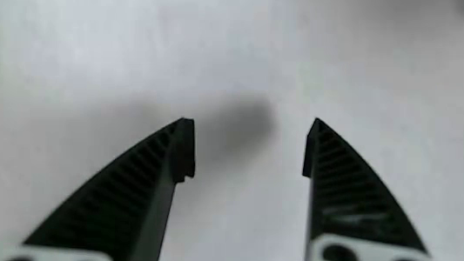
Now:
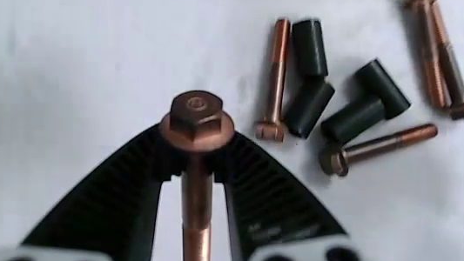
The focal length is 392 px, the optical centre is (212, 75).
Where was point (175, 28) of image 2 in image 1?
out of view
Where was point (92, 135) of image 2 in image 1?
out of view
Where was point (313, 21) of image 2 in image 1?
out of view
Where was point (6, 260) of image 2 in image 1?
on the gripper
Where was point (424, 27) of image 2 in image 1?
out of view
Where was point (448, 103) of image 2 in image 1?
out of view
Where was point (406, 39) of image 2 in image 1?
out of view
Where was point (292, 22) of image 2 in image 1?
out of view
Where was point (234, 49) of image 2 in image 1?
out of view
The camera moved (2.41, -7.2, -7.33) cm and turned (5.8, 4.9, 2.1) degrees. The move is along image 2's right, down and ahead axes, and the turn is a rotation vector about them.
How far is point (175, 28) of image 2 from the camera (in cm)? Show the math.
Same point in image 1: out of view, so can't triangulate
Depth: about 24.6 cm
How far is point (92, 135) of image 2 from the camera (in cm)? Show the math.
Same point in image 1: out of view, so can't triangulate
Depth: about 22.8 cm
